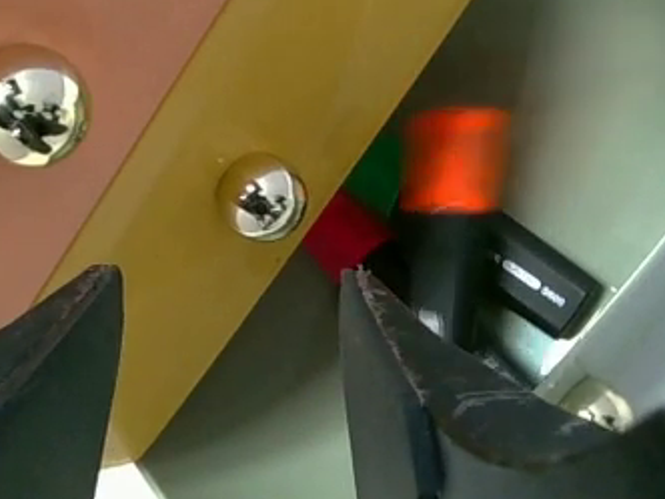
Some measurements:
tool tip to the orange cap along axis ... 0.093 m
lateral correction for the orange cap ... right
